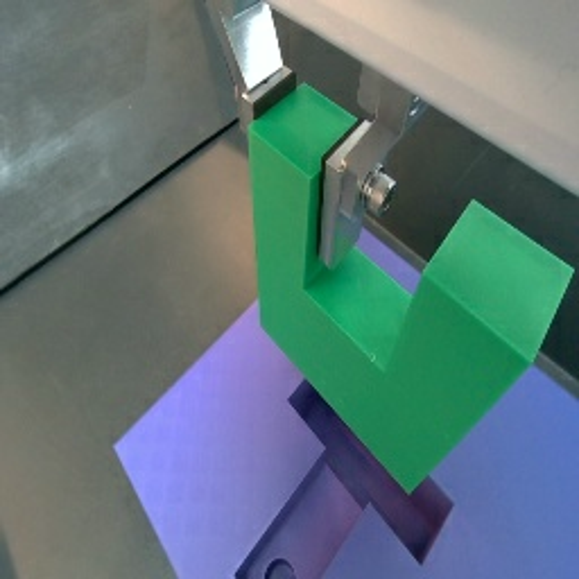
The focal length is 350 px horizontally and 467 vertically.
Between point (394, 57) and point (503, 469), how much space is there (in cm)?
21.1

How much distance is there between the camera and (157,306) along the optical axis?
0.347 meters

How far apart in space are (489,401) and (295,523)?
0.155 meters

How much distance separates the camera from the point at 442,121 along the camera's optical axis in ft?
1.000

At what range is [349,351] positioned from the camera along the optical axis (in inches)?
5.87

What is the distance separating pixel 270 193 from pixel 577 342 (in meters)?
0.287

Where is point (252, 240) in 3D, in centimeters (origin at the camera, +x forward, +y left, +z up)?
(38.2, 3.3, 3.9)

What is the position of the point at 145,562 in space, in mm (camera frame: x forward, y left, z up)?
(244, 96, -143)

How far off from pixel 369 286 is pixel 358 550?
116 millimetres

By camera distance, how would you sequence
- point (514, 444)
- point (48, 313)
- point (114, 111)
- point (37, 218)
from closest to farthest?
point (514, 444)
point (48, 313)
point (37, 218)
point (114, 111)

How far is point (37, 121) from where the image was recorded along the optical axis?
1.247 feet

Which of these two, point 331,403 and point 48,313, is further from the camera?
point 48,313

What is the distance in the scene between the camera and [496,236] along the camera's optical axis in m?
0.103

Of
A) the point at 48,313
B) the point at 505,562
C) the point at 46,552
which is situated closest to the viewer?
the point at 505,562

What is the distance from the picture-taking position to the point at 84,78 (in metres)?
0.402

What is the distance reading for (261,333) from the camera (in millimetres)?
263

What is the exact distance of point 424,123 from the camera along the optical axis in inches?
12.46

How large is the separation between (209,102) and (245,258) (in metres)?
0.197

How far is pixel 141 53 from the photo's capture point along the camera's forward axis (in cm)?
43.1

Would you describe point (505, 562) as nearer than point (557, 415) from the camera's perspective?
Yes

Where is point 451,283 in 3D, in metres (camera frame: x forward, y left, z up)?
(0.096, -0.046, 0.001)

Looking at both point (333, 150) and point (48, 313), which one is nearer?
point (333, 150)

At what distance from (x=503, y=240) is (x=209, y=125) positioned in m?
0.425
